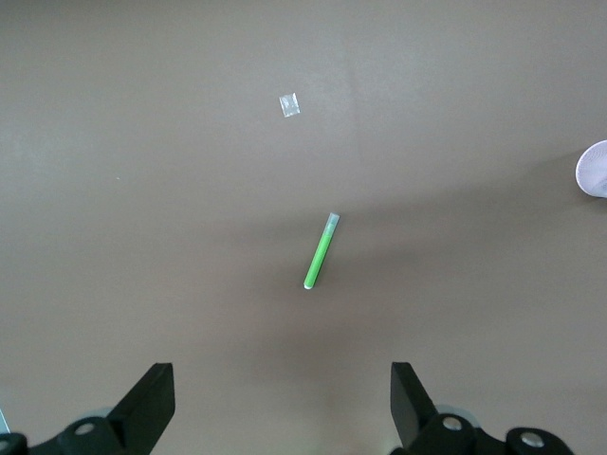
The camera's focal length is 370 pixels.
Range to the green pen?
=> The camera is 58.3 centimetres from the green pen.
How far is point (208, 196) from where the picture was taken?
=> 58.9 centimetres or so.
